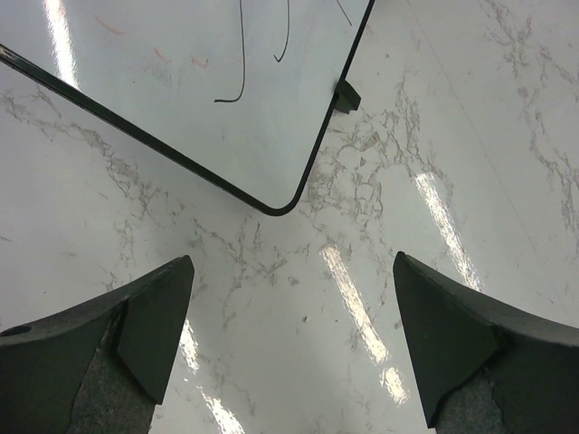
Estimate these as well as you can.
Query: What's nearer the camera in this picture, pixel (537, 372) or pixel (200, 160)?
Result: Pixel (537, 372)
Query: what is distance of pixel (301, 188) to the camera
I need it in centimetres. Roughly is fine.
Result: 28 cm
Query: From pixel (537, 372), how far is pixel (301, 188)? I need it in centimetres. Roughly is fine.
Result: 23 cm
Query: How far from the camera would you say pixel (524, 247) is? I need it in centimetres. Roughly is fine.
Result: 35 cm
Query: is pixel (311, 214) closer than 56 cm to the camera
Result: Yes
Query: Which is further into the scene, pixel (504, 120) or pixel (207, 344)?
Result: Pixel (504, 120)
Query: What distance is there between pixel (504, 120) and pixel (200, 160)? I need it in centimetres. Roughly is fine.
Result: 32 cm
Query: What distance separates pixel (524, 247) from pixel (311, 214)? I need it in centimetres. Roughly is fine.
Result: 22 cm
